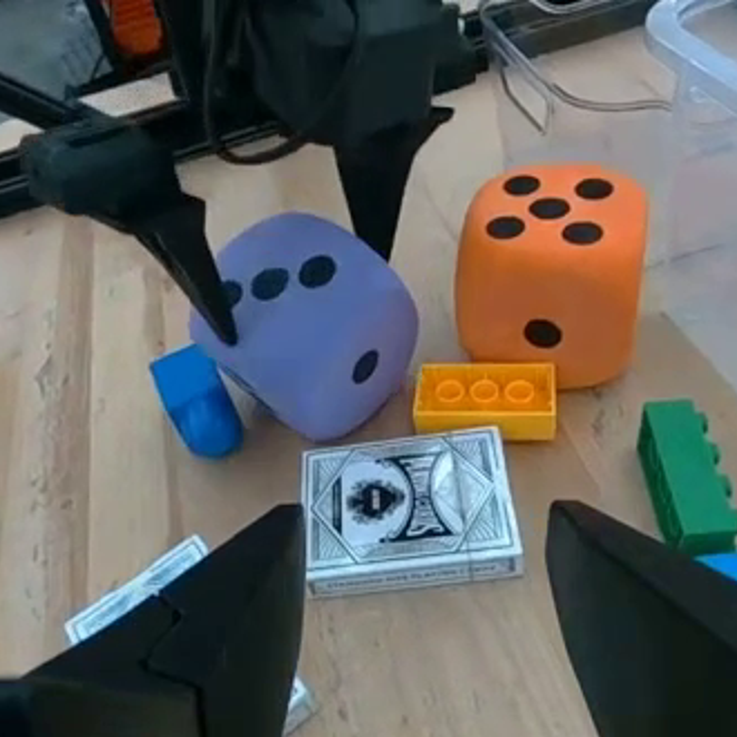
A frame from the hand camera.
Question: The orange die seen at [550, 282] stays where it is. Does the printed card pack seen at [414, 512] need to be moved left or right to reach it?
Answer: right

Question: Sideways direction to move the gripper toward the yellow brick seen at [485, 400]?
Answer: right

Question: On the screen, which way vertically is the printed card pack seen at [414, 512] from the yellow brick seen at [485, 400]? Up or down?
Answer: down

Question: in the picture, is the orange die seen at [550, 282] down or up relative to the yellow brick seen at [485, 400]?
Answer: up

